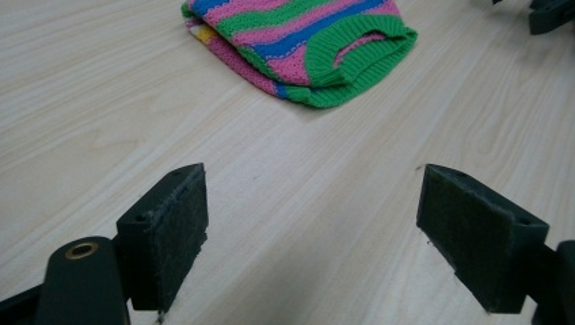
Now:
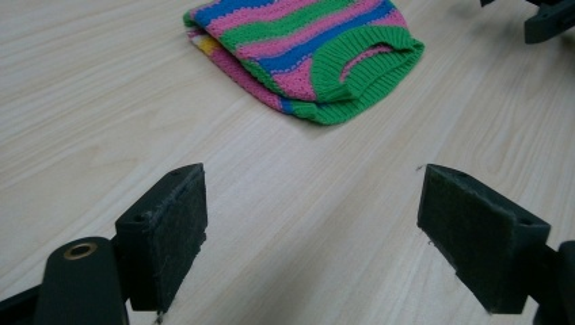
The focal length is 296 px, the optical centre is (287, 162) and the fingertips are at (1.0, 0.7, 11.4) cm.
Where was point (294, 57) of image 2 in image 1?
[288, 44]
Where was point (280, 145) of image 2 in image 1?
[275, 127]
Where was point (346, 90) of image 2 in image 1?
[339, 74]
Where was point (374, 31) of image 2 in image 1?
[368, 20]
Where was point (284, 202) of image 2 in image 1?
[279, 180]
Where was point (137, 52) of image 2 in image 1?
[137, 42]
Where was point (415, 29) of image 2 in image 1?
[409, 18]
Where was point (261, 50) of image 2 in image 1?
[256, 37]
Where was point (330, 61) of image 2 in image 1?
[323, 48]
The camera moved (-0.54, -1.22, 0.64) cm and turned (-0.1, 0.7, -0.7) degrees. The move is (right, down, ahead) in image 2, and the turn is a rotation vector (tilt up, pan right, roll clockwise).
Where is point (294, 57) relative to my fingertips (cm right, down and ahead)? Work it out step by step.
Same point in image 1: (288, 44)
Lens distortion: small
With the camera's turn undone = (288, 44) rotated by (0.1, -0.7, 0.7) degrees = (286, 43)
Shift in y = 43 - 57 = -14 px
Pixels from centre = 43 - 162 = -119 px
Depth = (focal length * move down - pixels from centre * move ahead) / shift = (296 * (-1.22) - (-119) * 0.64) / (-14) = (-361.12 - (-76.16)) / (-14) = -284.96 / (-14) = 20.4 cm
Right of the camera = (x - centre x) * depth / focal length = (294 - 287) * 20.4 / 296 = 0.5 cm
Down from the camera = (y - centre y) * depth / focal length = (57 - 162) * 20.4 / 296 = -7.2 cm
From the fingertips = (right, down, depth) - fingertips = (0.5, -7.2, 20.4) - (1.0, 0.7, 11.4) = (-0.5, -7.9, 9.0) cm
Would closing now pinch that exact spot? no
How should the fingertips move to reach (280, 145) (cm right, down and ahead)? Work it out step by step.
Same point in image 1: (275, 127)
Lens distortion: small
With the camera's turn undone = (275, 127) rotated by (0.1, -0.7, 0.7) degrees = (272, 126)
Shift in y = 126 - 145 = -19 px
Pixels from centre = 126 - 162 = -36 px
Depth = (focal length * move down - pixels from centre * move ahead) / shift = (296 * (-1.22) - (-36) * 0.64) / (-19) = (-361.12 - (-23.04)) / (-19) = -338.08 / (-19) = 17.8 cm
Right of the camera = (x - centre x) * depth / focal length = (280 - 287) * 17.8 / 296 = -0.4 cm
Down from the camera = (y - centre y) * depth / focal length = (145 - 162) * 17.8 / 296 = -1.0 cm
From the fingertips = (right, down, depth) - fingertips = (-0.4, -1.0, 17.8) - (1.0, 0.7, 11.4) = (-1.4, -1.7, 6.4) cm
Would closing now pinch that exact spot? no
